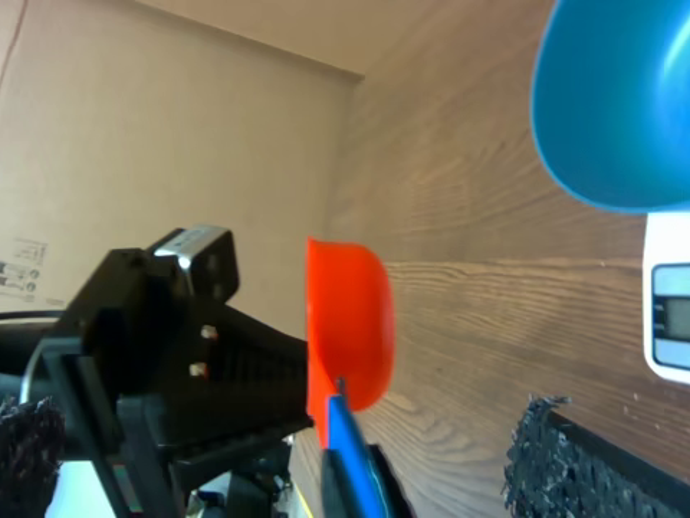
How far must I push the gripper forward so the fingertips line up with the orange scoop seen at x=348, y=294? To be level with the orange scoop seen at x=348, y=294, the gripper must still advance 0.052 metres.
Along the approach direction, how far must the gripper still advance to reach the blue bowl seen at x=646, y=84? Ignoring sideways offset, the blue bowl seen at x=646, y=84 is ahead of the fingertips along the approach axis by 0.203 metres.
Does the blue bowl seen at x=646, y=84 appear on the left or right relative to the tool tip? The blue bowl seen at x=646, y=84 is positioned to the gripper's right.
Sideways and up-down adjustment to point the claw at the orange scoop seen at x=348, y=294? The planar move that aligns the end effector with the orange scoop seen at x=348, y=294 is 0.017 metres to the right and 0.002 metres up.
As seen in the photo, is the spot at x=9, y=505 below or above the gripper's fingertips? In the photo, the spot at x=9, y=505 is below the gripper's fingertips.
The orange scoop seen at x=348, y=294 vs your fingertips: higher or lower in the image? The orange scoop seen at x=348, y=294 is higher in the image.
